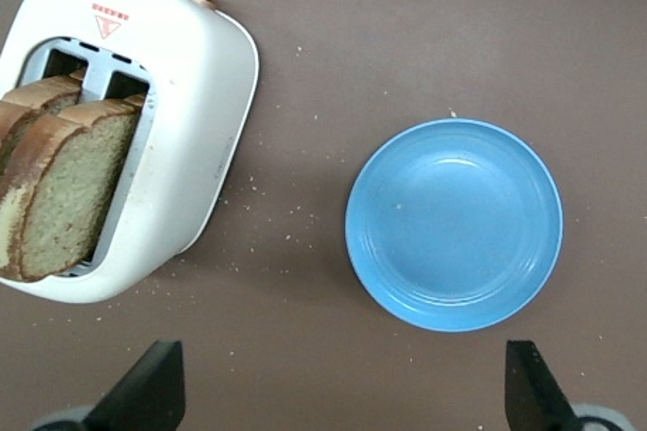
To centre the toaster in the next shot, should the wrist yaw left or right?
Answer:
left
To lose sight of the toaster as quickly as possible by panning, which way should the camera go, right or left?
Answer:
right
